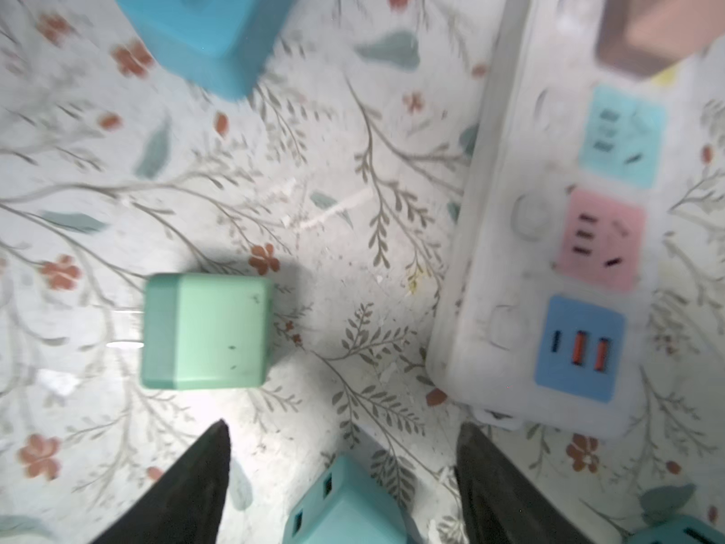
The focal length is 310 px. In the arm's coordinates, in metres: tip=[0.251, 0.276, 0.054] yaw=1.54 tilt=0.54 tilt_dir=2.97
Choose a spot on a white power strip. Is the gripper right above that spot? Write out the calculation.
White power strip: pixel (537, 352)
Spot straight below the gripper: (333, 388)
Offset right in the image ≈ 0.078 m
Offset up in the image ≈ 0.019 m
Image right, in the arm's axes = (cos(yaw), sin(yaw)) = (cos(1.54), sin(1.54)) = (0.031, 1.000)
Image up, in the arm's axes = (-sin(yaw), cos(yaw)) = (-1.000, 0.031)
Move = offset right × image right + offset up × image up = 0.078 × (0.031, 1.000) + 0.019 × (-1.000, 0.031) = (-0.017, 0.079) m
Goal = tip + move = (0.251, 0.276) + (-0.017, 0.079) = (0.234, 0.355) m
Distance to move = √((-0.017)² + 0.079²) = 0.081 m
Lined up (within 0.02 m)? 0.081 ≥ 0.02, so no
